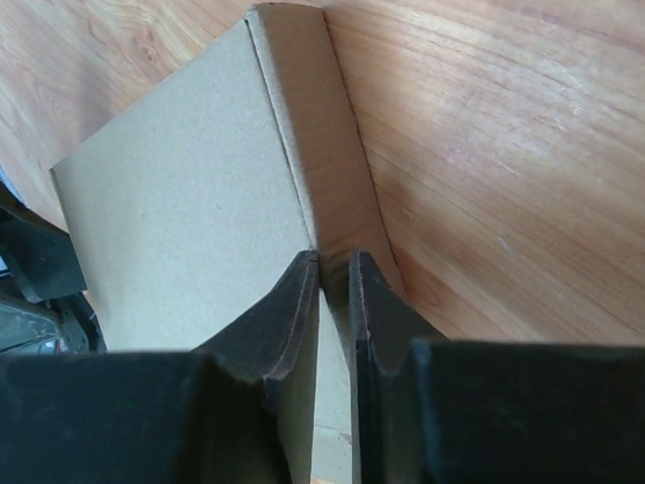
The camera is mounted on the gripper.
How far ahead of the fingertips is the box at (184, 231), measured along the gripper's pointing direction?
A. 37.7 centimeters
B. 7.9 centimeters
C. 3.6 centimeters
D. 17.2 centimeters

C

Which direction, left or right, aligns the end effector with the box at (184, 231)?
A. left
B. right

A

